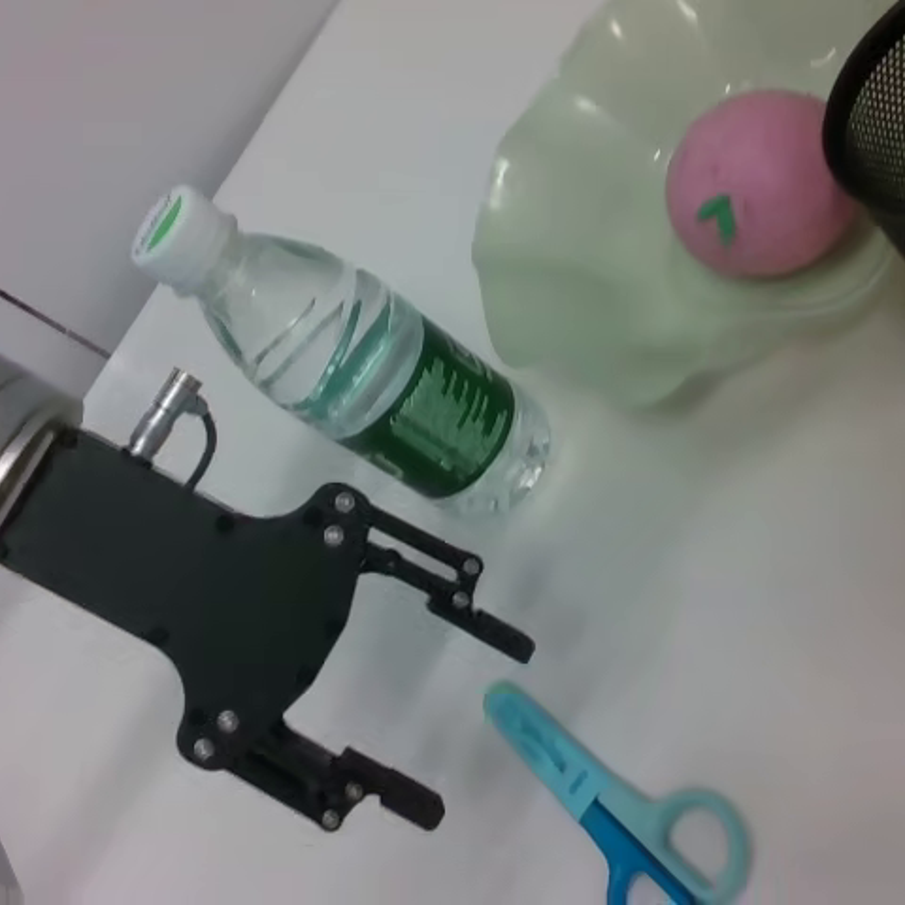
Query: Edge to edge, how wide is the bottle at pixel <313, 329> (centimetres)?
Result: 5.7 centimetres
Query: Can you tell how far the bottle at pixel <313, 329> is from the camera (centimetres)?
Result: 39.3 centimetres
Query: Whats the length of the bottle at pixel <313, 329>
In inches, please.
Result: 7.0 inches
